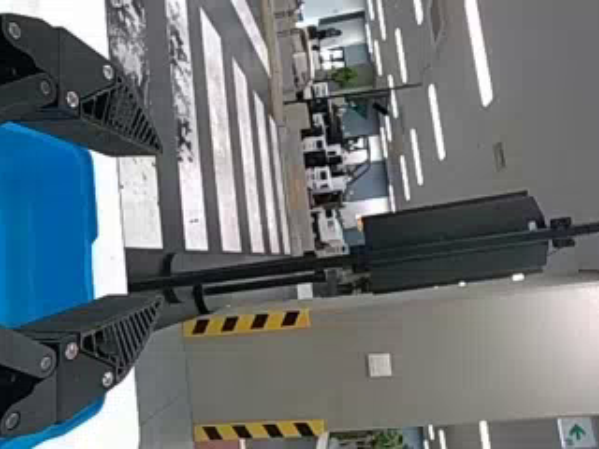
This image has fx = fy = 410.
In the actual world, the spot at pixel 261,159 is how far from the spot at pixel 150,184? 3.16 m.
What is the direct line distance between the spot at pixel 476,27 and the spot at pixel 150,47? 3.64 m.
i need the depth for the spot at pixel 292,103 7.21 m.
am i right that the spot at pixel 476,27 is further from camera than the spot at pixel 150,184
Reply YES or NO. YES.
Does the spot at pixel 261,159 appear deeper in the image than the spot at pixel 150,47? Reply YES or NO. YES.
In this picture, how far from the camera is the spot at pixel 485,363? 2.24 m.
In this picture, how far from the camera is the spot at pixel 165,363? 2.26 m.
